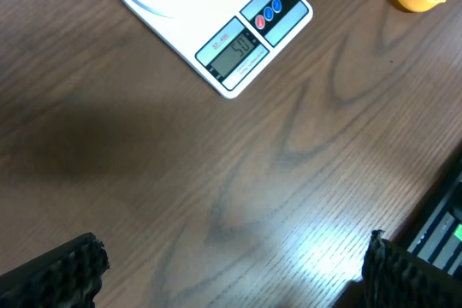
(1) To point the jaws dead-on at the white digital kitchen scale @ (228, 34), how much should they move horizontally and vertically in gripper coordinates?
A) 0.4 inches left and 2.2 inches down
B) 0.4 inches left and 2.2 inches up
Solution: B) 0.4 inches left and 2.2 inches up
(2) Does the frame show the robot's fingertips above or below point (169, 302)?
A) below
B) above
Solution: B) above
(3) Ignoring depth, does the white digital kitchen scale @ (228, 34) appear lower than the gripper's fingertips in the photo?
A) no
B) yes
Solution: A) no
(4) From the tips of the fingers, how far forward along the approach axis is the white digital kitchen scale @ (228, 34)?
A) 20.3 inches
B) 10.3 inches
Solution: B) 10.3 inches
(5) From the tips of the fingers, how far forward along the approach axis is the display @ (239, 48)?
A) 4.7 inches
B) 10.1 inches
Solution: B) 10.1 inches
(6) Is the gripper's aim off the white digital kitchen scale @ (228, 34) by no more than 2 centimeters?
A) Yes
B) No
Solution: B) No
